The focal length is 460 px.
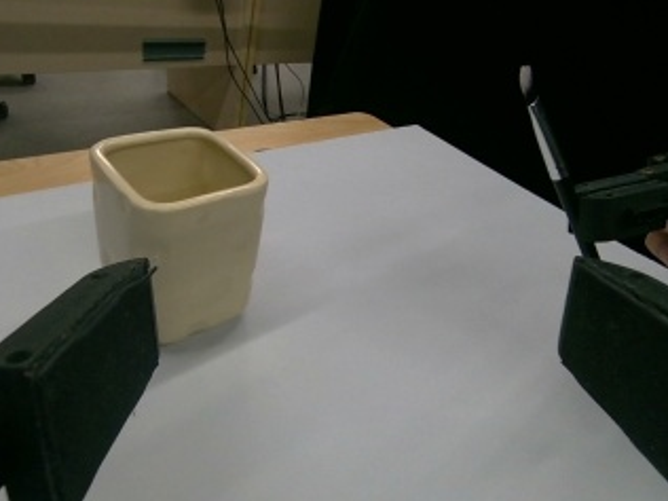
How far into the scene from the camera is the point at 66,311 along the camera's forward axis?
68mm

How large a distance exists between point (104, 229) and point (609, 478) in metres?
0.33

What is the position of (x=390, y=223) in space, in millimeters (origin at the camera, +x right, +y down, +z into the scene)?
(55, -27, 460)

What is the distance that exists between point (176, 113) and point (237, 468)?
6.324 feet

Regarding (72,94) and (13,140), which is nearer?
(13,140)

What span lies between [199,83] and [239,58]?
0.34 metres

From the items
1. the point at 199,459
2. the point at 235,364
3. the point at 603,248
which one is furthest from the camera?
the point at 603,248

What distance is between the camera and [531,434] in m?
0.29

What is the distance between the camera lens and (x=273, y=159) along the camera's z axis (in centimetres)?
51.0

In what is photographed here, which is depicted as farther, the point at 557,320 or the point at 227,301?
the point at 557,320

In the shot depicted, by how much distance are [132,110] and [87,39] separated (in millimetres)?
615

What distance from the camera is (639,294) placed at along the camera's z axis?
0.252 ft

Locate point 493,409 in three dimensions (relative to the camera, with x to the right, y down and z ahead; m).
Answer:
(0.104, 0.104, 0.306)

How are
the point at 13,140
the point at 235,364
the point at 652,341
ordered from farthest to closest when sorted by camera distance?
the point at 13,140
the point at 235,364
the point at 652,341

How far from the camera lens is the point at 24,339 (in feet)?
0.20

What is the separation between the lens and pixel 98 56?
1.31m

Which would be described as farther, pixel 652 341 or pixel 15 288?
pixel 15 288

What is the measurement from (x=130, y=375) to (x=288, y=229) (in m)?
0.34

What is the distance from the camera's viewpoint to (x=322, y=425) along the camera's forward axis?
267 mm

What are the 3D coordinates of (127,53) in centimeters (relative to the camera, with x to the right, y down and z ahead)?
(-62.4, -59.5, 135.4)

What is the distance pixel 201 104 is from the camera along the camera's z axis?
6.221ft

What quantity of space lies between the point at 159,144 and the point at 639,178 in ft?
0.88

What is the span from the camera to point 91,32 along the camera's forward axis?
49.52 inches
